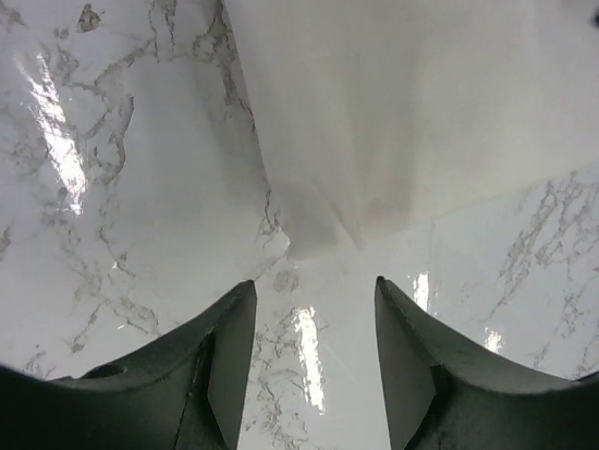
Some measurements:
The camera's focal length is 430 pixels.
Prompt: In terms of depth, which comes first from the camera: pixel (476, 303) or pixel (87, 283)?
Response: Pixel (87, 283).

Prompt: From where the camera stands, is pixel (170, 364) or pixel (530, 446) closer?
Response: Pixel (530, 446).

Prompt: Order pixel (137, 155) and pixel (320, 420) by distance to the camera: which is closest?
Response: Pixel (137, 155).

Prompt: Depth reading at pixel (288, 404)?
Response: Roughly 239 mm.

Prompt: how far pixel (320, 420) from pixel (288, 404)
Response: Roughly 29 mm.

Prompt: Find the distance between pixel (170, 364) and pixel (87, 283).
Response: Roughly 113 mm.

